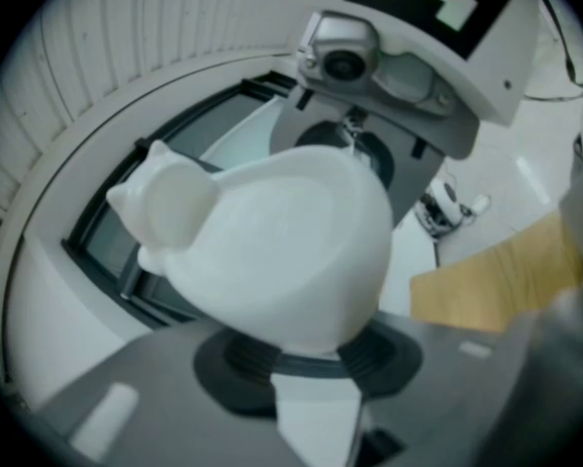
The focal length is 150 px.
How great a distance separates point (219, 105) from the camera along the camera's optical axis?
1439mm

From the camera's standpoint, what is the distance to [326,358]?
34.61 inches

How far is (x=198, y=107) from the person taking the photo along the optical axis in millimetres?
1254

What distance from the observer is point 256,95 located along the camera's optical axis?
1741mm

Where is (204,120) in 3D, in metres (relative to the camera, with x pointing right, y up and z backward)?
(-0.945, 1.176, -1.289)

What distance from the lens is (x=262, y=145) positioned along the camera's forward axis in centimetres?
129.4

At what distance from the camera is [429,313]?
1.169 ft

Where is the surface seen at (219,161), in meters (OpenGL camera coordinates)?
(-0.586, 0.575, -1.112)

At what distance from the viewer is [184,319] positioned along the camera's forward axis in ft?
2.34

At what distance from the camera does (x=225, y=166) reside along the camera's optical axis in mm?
1109

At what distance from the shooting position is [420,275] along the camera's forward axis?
45.4 centimetres
